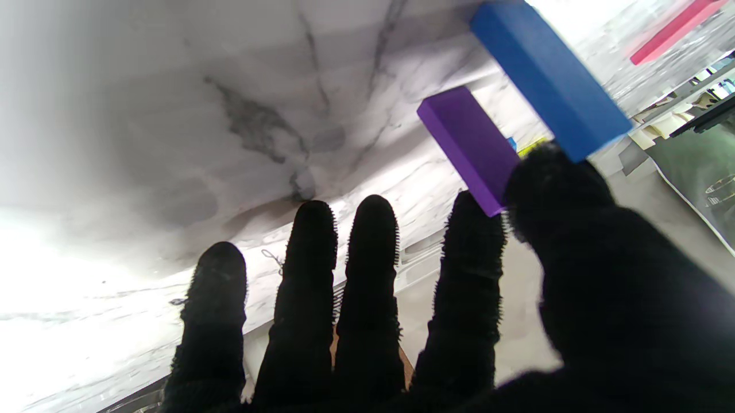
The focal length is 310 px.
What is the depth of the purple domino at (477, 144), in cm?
10.2
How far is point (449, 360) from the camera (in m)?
0.10
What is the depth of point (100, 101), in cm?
4.9
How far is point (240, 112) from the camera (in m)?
0.07
